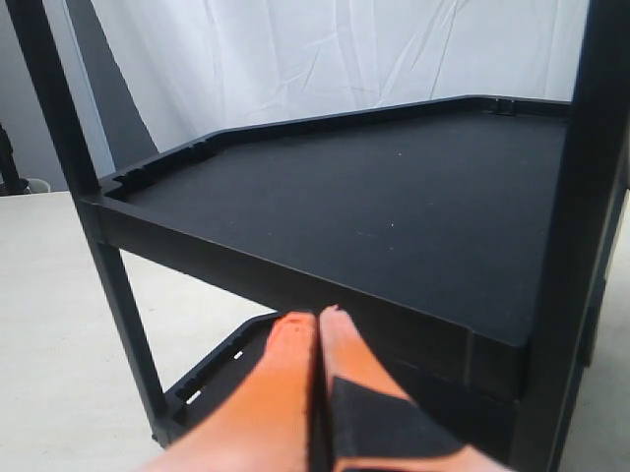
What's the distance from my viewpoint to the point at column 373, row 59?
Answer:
About 740 mm
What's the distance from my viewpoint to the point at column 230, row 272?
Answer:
About 217 mm
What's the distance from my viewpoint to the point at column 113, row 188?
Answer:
About 277 mm
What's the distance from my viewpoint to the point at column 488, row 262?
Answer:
About 199 mm
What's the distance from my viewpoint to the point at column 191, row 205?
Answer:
About 271 mm
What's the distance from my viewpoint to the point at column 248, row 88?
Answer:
About 804 mm
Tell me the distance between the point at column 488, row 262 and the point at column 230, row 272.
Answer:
About 110 mm
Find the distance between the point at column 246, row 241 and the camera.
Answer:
About 217 mm
